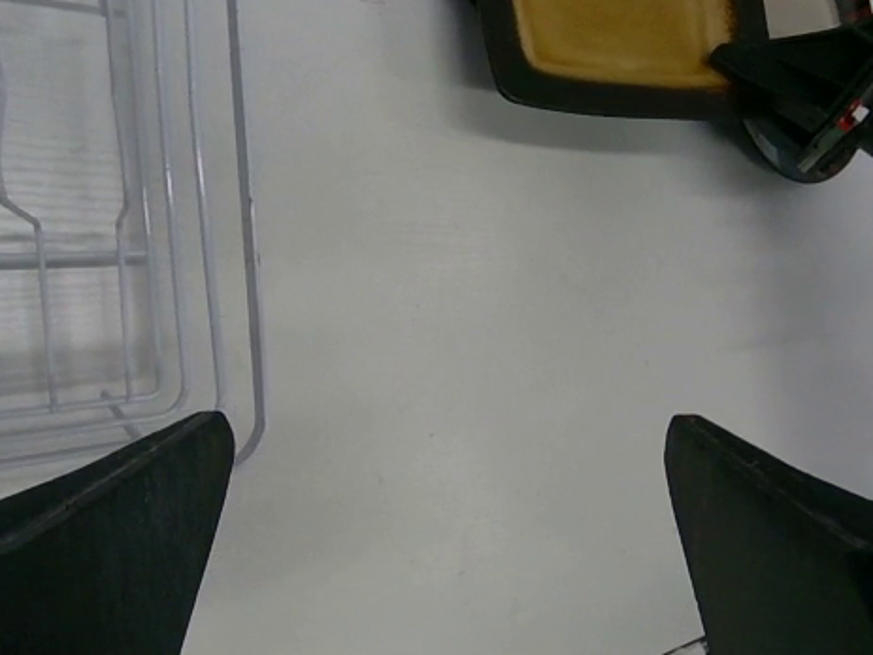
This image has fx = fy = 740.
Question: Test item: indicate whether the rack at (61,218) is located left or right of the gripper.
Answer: left

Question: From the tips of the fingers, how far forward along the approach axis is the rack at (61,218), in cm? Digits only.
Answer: 16

